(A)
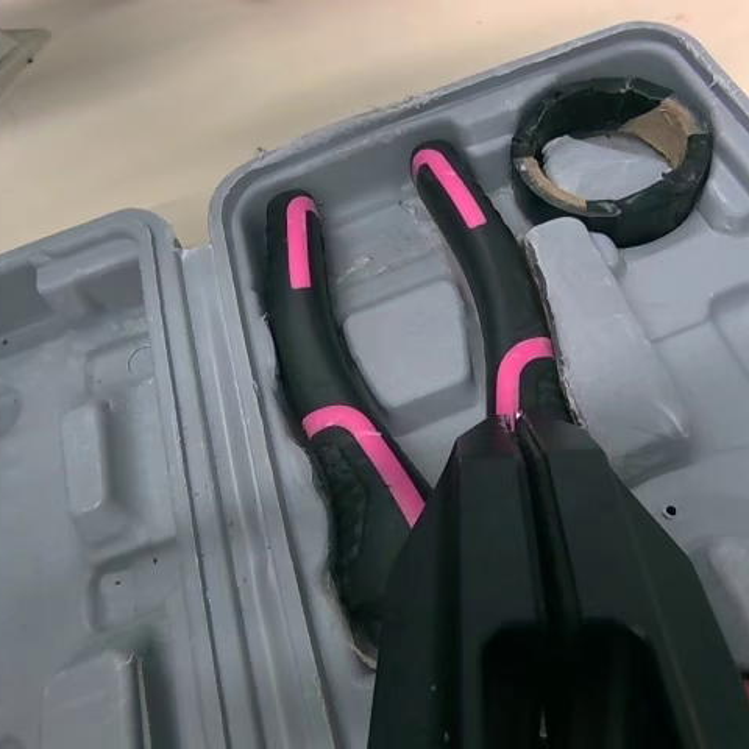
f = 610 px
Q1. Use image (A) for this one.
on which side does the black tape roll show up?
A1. right

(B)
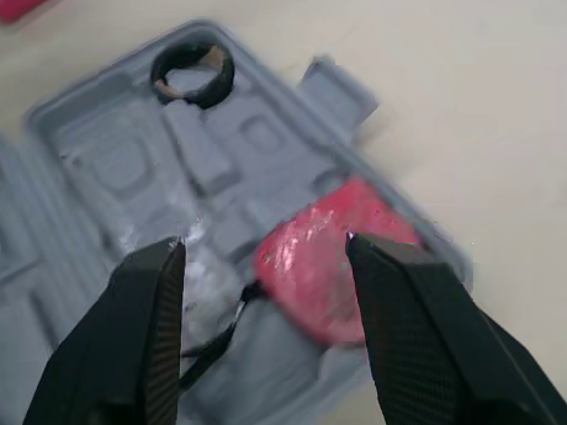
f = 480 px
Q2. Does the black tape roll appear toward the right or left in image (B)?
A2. left

